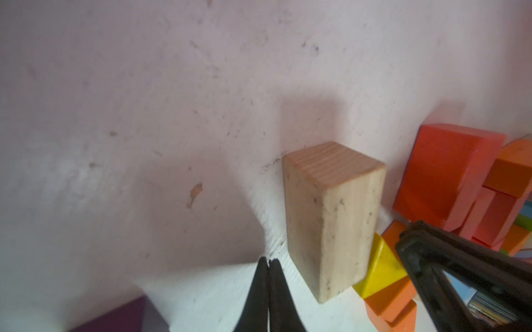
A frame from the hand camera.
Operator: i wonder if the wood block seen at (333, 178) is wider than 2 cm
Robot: yes
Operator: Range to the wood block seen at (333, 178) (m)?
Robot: 0.066 m
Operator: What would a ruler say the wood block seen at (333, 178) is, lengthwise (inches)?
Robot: 2.6 in
